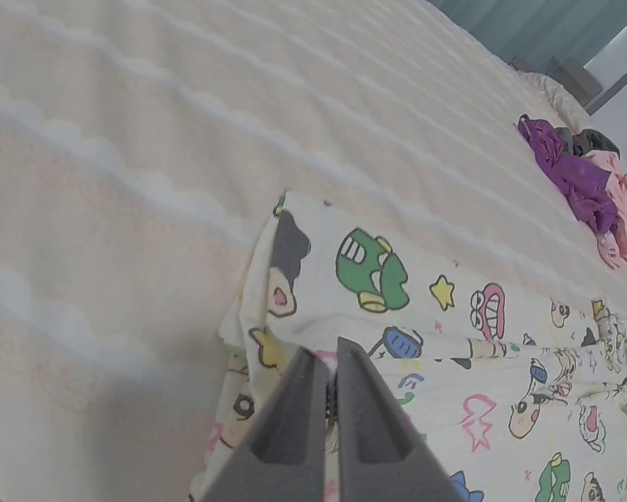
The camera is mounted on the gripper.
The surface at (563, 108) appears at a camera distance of 89 centimeters.
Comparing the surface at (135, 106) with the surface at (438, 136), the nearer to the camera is the surface at (135, 106).
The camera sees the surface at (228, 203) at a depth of 16 centimeters.
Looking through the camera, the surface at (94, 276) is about 12 centimeters away.
